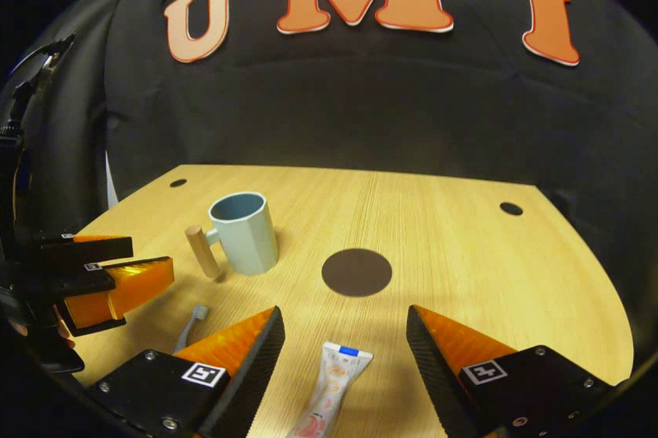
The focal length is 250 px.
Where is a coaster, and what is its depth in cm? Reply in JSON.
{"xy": [357, 272], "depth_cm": 34.4}
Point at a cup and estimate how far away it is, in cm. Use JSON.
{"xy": [244, 233], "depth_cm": 29.6}
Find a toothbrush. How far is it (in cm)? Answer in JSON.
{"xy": [199, 312], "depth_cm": 26.3}
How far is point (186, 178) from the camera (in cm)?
67.1
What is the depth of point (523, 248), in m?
0.36
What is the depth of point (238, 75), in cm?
53.0
